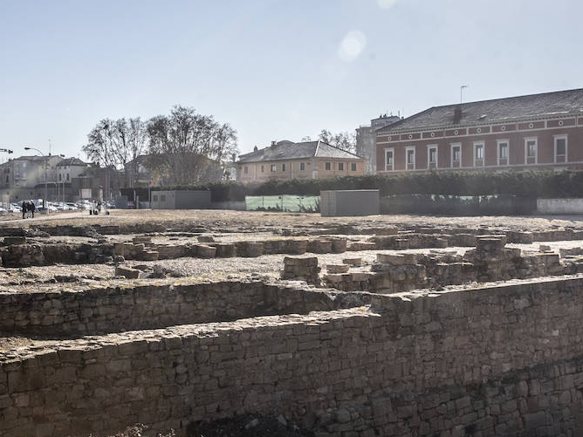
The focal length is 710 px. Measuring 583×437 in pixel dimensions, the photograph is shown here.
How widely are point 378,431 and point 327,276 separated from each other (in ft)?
16.3

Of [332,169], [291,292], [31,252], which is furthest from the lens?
[332,169]

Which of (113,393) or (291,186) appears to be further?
(291,186)

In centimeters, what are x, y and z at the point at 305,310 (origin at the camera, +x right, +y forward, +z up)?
(22, 1179, -152)

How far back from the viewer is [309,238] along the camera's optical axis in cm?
2461

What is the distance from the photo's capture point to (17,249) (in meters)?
18.3

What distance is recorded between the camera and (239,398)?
26.6 feet

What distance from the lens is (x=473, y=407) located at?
9.80m

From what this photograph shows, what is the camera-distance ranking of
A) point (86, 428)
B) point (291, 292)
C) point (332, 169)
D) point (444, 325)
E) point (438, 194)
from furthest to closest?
1. point (332, 169)
2. point (438, 194)
3. point (291, 292)
4. point (444, 325)
5. point (86, 428)

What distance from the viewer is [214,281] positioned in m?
12.6

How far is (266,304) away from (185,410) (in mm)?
4907

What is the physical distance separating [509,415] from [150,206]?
61480mm

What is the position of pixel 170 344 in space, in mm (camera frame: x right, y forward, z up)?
(-1333, 7728, -1391)

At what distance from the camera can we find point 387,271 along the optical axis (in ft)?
45.5

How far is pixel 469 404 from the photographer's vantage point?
32.1ft

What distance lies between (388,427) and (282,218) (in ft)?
126

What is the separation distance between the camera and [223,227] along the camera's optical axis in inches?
1388

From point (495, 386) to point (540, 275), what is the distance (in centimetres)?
556

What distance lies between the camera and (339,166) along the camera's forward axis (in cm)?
7823

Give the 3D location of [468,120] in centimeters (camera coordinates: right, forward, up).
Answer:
(1419, 5943, 793)

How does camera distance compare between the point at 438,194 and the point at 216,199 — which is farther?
the point at 216,199

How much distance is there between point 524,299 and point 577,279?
1.54 meters

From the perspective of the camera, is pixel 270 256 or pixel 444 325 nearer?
pixel 444 325
